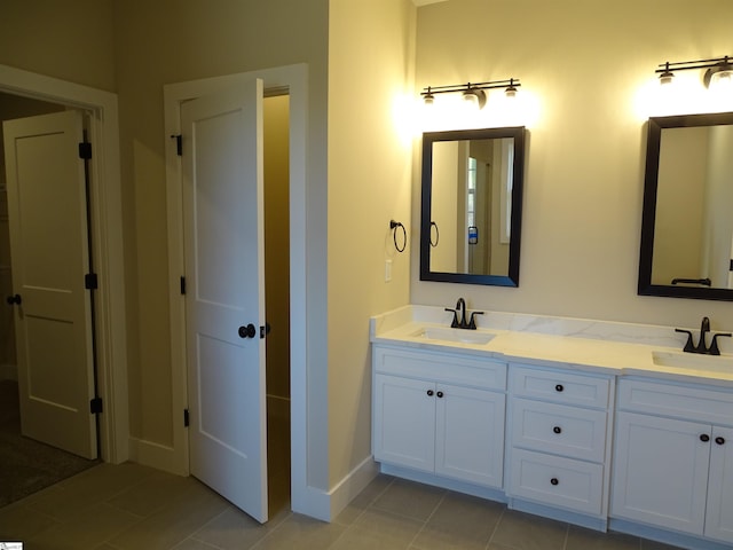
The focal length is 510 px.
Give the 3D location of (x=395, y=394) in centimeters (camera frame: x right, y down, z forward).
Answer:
(16, 66, 280)

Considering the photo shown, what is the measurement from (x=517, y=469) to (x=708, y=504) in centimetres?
79

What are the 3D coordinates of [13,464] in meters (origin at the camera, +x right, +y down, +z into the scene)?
(-2.05, 1.10, 2.94)

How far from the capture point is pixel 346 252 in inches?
98.4

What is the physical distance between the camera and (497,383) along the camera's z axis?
2.53 meters

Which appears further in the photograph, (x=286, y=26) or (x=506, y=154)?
(x=506, y=154)

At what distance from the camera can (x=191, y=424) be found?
2807 mm

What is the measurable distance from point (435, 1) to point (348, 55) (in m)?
1.00

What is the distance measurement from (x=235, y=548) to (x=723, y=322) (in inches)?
101

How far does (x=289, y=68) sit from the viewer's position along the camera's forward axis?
2348mm

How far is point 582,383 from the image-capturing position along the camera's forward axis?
92.1 inches

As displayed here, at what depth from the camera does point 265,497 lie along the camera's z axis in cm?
240

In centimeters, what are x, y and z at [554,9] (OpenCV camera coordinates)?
(103, -145, 278)

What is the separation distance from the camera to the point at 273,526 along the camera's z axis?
2.41 meters

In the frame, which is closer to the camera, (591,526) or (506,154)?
(591,526)

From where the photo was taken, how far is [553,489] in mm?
2439

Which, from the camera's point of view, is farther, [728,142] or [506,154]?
[506,154]

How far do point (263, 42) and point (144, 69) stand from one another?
82 cm

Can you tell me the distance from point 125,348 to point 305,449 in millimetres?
1298

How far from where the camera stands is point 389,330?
2941 millimetres

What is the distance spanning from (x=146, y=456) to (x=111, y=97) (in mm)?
2072
